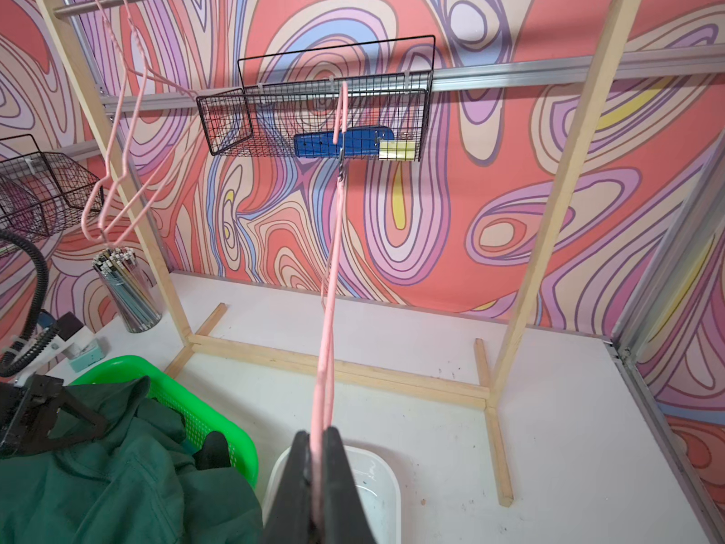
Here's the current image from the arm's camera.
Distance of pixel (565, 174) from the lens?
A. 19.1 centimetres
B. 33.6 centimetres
B.
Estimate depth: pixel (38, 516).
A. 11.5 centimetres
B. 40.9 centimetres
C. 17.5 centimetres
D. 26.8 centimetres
D.
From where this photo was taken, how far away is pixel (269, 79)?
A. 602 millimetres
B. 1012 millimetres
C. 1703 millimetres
A.
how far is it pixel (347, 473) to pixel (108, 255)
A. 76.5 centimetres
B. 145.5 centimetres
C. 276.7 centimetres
A.
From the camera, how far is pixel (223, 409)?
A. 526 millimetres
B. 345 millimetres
A.
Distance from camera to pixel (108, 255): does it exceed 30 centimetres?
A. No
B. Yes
B.
